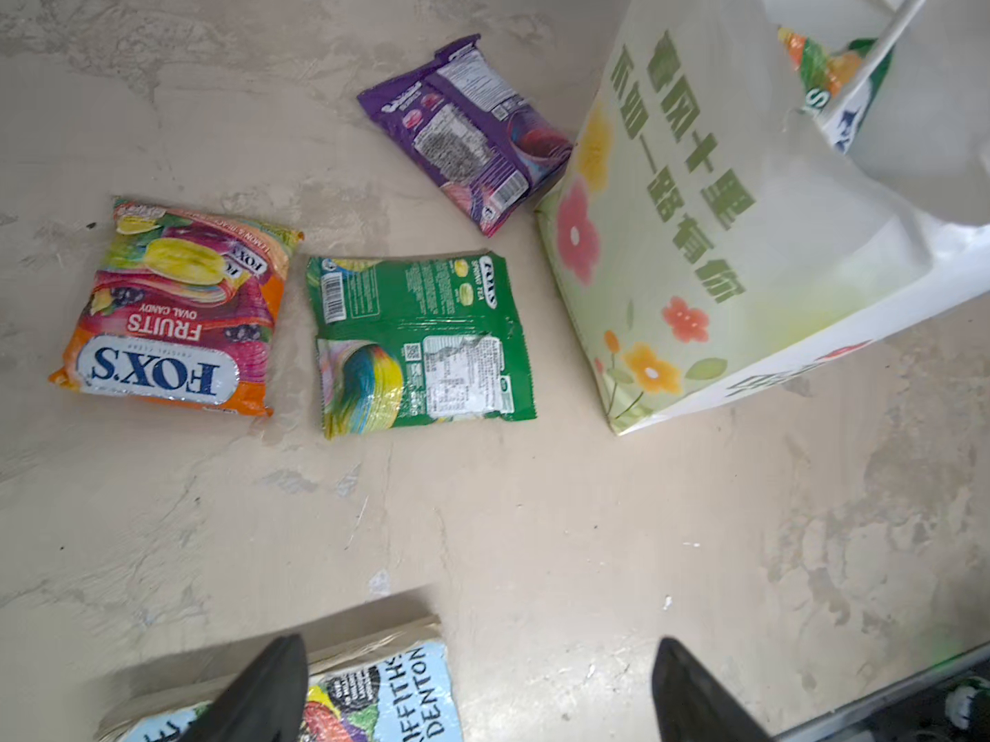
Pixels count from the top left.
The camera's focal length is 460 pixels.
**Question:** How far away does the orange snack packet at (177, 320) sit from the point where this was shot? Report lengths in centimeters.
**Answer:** The depth is 30.7 cm.

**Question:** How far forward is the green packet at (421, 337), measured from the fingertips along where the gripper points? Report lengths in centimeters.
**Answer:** Close to 26.8 cm.

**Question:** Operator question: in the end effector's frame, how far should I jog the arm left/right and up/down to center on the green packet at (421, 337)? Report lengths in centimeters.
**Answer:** Move 3.7 cm left and 2.9 cm down.

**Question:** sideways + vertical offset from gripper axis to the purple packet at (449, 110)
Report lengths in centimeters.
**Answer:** You'd move 1.8 cm left and 11.7 cm up.

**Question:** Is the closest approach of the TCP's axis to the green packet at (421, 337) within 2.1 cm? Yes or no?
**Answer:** No.

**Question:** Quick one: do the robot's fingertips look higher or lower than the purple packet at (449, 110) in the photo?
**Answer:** The robot's fingertips are lower in the photo.

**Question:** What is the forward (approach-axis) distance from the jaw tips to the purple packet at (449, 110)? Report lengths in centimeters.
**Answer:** 40.6 cm in the pointing direction.

